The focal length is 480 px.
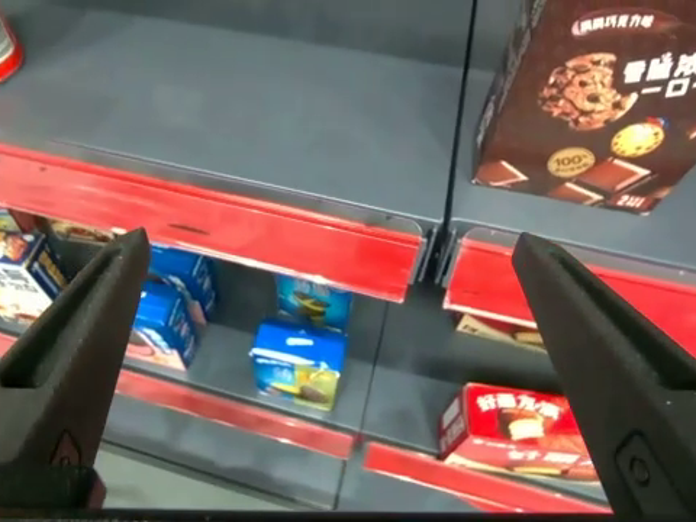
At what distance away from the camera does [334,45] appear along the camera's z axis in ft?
1.034

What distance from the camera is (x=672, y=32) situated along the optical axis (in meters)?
0.175

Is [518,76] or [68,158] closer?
[518,76]

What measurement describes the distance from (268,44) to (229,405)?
16.71 inches

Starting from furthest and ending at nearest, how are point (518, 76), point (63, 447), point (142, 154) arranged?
point (142, 154), point (518, 76), point (63, 447)

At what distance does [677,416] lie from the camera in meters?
0.077

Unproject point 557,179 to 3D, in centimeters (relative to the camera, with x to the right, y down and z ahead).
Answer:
(9.9, -3.9, 23.6)

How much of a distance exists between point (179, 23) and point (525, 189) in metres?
0.255

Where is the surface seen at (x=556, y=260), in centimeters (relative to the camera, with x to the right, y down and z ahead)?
(4.7, 0.0, 11.3)

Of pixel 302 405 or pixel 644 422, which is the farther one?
pixel 302 405

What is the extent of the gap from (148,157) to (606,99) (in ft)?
0.711

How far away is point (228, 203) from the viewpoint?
0.799 ft

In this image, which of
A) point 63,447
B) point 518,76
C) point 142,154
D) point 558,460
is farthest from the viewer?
point 558,460

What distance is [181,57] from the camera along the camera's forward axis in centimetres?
30.0

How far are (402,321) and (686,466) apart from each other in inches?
22.69

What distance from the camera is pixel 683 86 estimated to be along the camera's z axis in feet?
0.623

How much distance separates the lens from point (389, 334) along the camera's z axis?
24.95 inches

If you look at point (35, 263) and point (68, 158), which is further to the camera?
point (35, 263)

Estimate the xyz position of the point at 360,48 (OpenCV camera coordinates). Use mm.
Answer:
(7, -141, 315)

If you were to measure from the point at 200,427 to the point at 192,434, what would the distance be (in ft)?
0.065

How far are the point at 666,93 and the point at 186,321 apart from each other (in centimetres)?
48.1

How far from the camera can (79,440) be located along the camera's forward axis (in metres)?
0.077

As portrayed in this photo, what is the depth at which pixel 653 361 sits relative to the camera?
89mm
